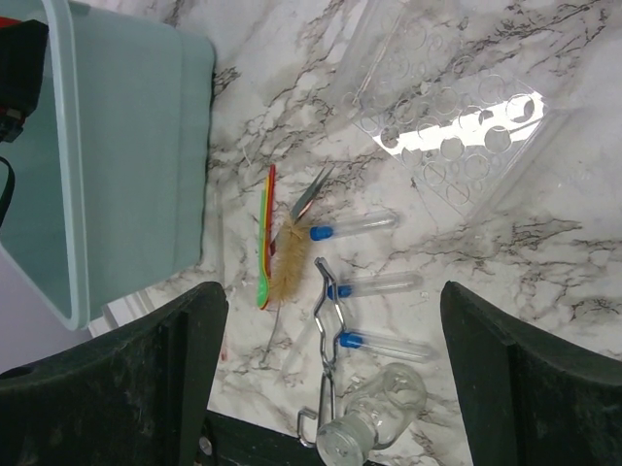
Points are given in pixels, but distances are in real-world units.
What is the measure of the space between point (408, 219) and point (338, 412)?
0.696ft

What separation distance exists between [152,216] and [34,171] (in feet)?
0.611

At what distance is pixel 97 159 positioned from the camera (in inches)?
13.66

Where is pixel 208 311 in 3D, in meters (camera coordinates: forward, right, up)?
(0.133, -0.031, -0.024)

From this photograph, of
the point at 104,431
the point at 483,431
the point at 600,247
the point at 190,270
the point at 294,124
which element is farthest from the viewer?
the point at 190,270

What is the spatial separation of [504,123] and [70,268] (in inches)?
14.00

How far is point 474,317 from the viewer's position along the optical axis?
10.4cm

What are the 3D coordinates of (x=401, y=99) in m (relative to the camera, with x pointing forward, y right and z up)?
(0.289, 0.064, 0.093)

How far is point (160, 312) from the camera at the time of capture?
11.5 cm

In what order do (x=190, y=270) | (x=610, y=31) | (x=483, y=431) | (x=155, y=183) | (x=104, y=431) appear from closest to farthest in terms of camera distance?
(x=104, y=431) < (x=483, y=431) < (x=610, y=31) < (x=155, y=183) < (x=190, y=270)

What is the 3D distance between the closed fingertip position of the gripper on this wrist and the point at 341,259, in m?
0.211

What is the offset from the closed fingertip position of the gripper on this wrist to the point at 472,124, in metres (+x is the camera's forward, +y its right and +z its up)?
(0.111, 0.095, 0.089)

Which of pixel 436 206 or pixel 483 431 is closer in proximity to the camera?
pixel 483 431

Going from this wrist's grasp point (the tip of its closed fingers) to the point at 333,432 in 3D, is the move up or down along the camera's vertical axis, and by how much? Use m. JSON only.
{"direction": "down", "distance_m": 0.114}

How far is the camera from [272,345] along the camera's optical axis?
44.9 centimetres

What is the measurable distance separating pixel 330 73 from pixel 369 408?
0.837ft

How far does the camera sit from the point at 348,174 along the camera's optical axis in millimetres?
334

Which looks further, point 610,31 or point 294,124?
point 294,124

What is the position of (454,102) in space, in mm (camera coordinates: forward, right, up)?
(265, 93, 84)

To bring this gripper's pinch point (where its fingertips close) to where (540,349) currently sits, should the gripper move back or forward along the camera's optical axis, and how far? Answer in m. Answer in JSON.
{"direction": "back", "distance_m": 0.069}

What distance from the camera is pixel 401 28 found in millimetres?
278

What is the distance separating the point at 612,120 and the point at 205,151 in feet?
1.171

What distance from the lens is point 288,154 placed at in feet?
1.226

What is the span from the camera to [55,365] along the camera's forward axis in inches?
3.20

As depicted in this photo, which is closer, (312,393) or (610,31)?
(610,31)

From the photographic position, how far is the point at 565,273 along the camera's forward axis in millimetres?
242

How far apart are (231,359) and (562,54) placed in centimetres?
44.5
